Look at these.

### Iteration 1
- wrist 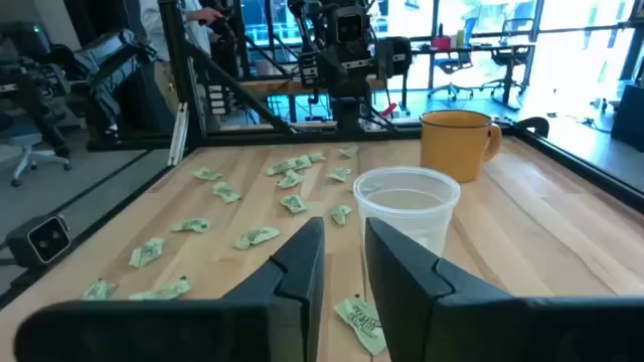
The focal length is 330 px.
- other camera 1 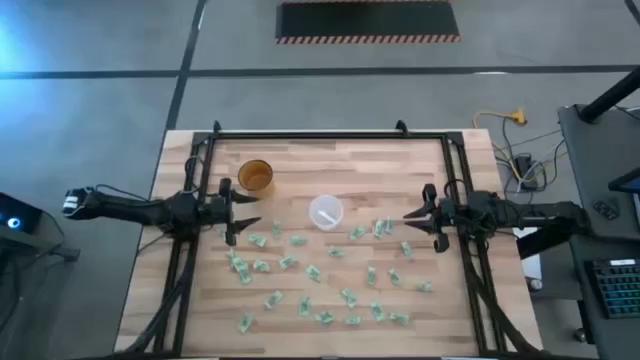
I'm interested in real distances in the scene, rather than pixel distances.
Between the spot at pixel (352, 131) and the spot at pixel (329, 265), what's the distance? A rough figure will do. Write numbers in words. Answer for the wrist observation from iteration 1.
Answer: seventeen inches
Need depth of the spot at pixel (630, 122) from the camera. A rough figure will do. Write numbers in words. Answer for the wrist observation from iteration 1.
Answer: one hundred thirteen inches

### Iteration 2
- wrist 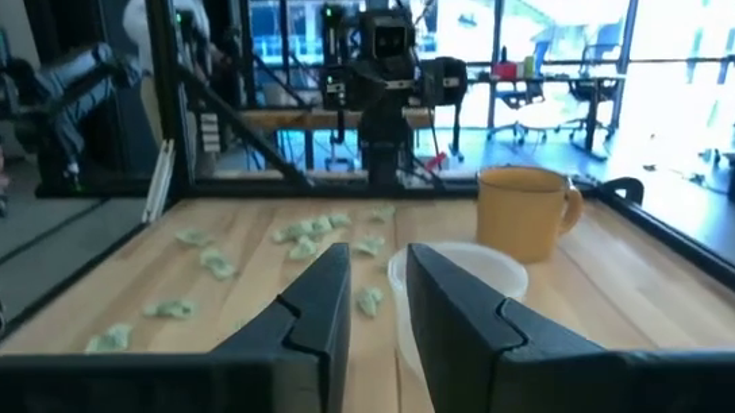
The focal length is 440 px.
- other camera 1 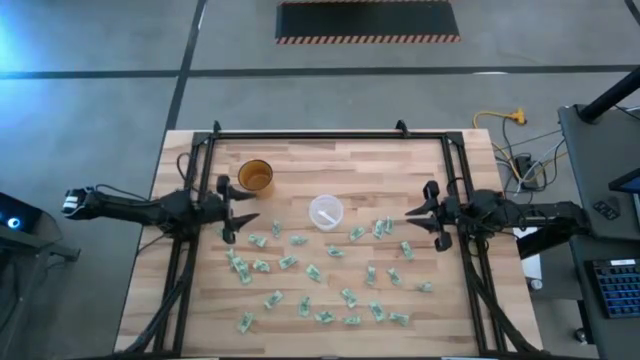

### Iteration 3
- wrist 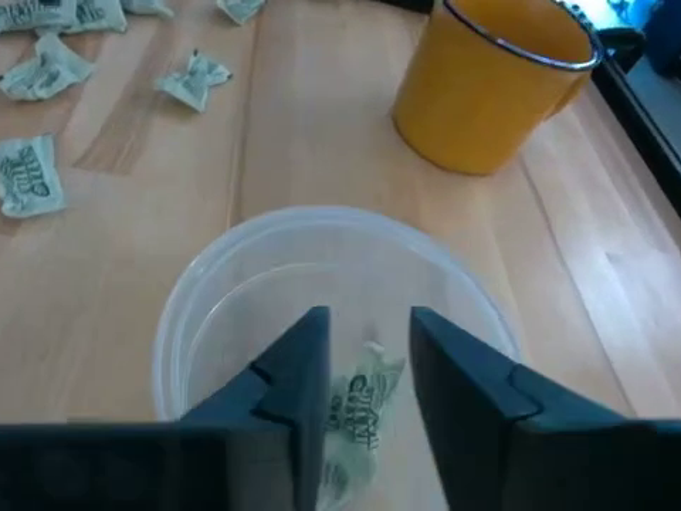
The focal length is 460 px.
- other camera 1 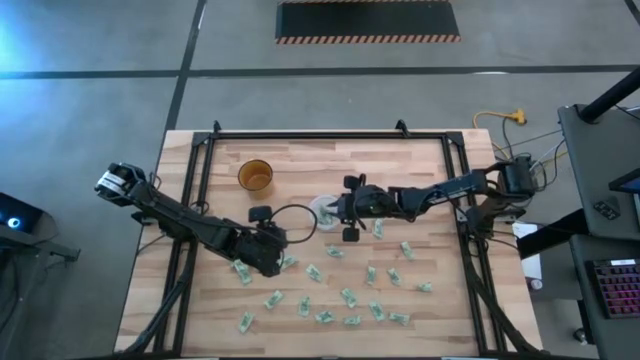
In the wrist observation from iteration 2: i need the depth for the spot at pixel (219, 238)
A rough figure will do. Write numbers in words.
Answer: twenty-four inches
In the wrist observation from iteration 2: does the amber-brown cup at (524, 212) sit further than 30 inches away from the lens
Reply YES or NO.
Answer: NO
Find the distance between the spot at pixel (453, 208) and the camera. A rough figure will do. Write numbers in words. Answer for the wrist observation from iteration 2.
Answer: twenty-eight inches
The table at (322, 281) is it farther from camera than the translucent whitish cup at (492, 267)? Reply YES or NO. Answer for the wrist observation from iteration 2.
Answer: NO
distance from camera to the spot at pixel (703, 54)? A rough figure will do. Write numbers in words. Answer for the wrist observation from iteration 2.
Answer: one hundred sixty-two inches
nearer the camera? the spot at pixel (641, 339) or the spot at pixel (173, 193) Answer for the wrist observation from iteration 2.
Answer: the spot at pixel (641, 339)
